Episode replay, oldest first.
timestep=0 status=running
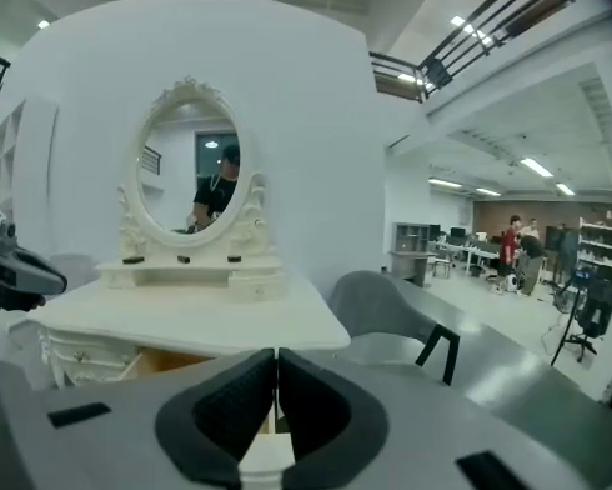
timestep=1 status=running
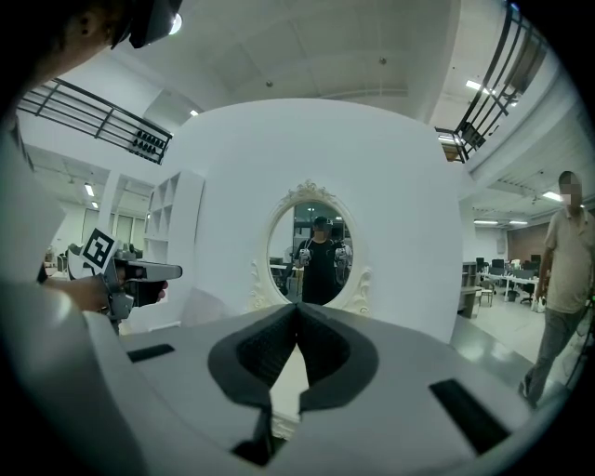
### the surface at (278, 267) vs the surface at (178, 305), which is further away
the surface at (178, 305)

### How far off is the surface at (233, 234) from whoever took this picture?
84.6 cm

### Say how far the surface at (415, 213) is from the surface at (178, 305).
170.3 cm

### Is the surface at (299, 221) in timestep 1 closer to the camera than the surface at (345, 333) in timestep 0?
no

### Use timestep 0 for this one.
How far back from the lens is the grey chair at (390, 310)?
75.8 cm

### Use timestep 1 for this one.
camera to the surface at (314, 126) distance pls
74.4 cm

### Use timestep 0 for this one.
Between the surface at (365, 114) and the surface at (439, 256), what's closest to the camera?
the surface at (365, 114)

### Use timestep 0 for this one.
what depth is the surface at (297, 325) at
40.0 cm

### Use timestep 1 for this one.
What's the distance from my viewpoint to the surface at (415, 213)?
53.7 cm

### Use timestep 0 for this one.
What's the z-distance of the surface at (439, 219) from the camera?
456.9 cm

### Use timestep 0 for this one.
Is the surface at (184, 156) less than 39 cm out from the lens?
no

